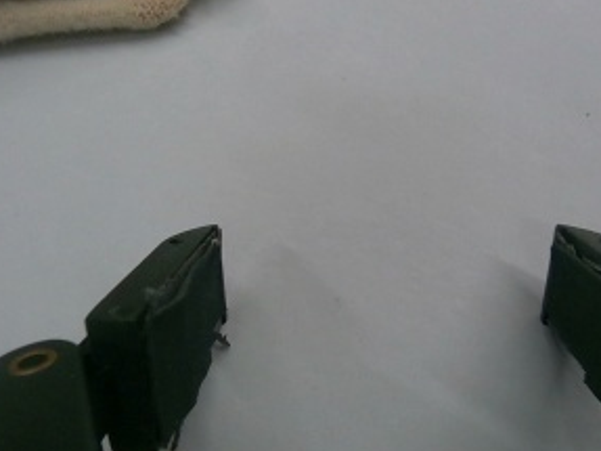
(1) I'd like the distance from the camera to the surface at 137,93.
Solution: 14.5 centimetres
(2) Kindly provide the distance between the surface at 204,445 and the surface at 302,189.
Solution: 6.4 centimetres
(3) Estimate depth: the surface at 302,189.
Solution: 12.2 centimetres
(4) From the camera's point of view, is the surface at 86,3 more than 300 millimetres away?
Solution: no
